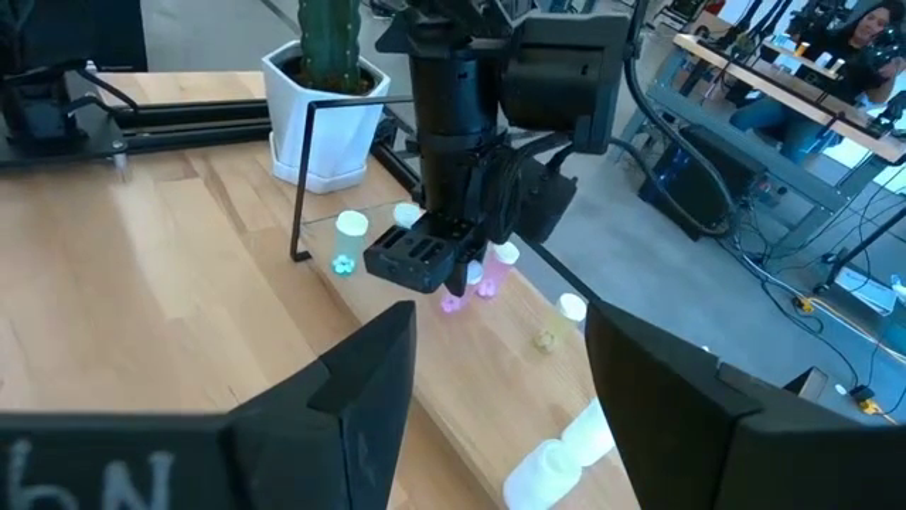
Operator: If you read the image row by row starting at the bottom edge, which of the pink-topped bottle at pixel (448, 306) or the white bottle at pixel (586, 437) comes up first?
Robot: the white bottle
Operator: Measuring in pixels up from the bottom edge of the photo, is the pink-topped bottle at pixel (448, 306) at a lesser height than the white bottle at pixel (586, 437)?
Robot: no
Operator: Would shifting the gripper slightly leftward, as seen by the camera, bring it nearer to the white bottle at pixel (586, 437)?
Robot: no
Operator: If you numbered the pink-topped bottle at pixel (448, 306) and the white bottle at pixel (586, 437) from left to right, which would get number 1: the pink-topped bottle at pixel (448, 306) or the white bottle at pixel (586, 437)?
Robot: the pink-topped bottle
